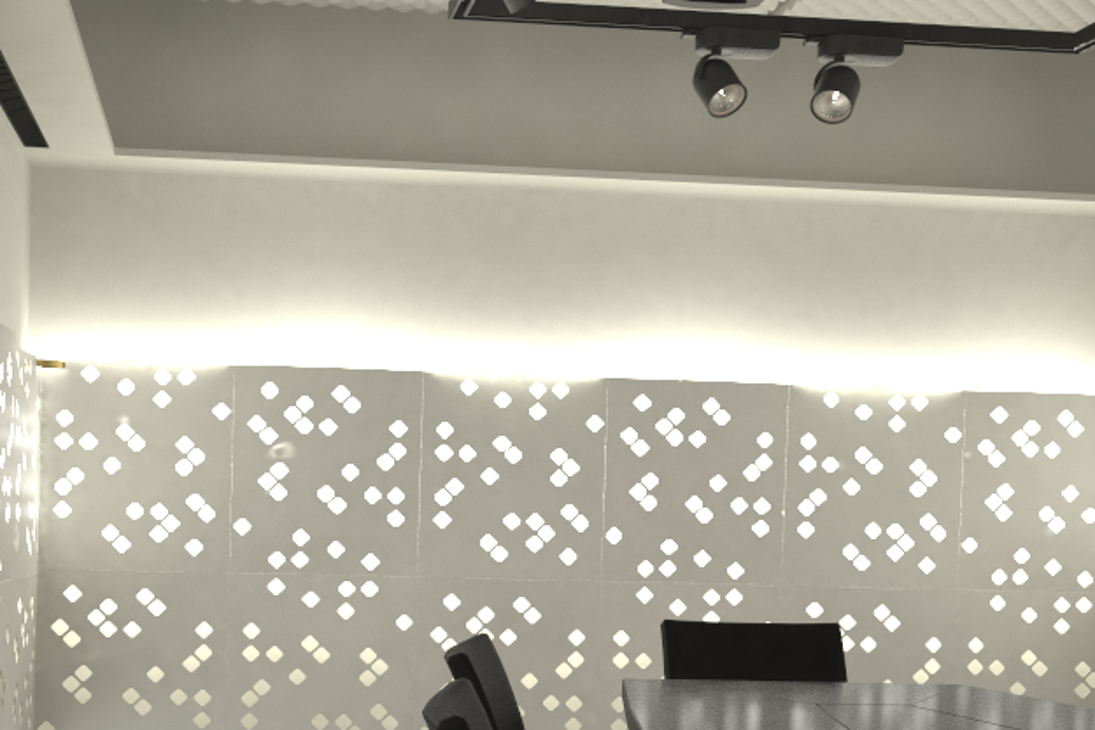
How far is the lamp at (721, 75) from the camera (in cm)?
343.4
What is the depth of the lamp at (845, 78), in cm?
346.9
